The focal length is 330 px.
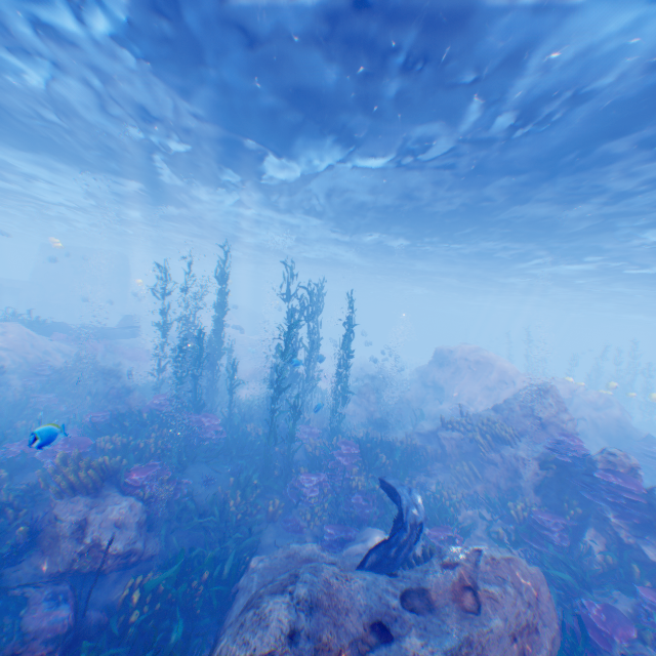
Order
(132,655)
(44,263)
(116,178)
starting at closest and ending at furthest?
1. (132,655)
2. (116,178)
3. (44,263)

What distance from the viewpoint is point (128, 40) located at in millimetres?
8812

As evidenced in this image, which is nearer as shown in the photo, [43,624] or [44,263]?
[43,624]

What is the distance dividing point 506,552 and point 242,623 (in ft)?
15.7

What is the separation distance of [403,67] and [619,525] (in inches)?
507

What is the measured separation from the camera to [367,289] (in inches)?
2371

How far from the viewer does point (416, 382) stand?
25203 millimetres

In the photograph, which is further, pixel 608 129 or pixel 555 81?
pixel 608 129

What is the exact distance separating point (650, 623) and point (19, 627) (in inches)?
439

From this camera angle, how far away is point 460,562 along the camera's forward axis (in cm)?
586

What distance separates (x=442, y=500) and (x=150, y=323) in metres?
39.8

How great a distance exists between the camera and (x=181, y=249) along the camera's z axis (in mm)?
42844

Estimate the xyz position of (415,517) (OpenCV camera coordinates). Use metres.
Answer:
(1.83, 3.95, 6.85)

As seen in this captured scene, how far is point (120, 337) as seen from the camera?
25875 mm

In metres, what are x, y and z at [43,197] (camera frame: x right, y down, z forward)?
(-22.60, -10.38, 26.06)

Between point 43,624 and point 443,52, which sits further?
point 443,52

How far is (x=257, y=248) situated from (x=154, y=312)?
1675 cm

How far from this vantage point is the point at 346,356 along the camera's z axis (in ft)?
47.5

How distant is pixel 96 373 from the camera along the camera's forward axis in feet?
64.5

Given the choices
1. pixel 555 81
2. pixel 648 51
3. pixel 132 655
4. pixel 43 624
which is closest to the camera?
pixel 43 624

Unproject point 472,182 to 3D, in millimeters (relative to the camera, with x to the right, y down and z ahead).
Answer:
(6233, -6277, 14195)

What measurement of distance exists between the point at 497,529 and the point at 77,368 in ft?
67.8

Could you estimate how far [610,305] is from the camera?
41938 mm
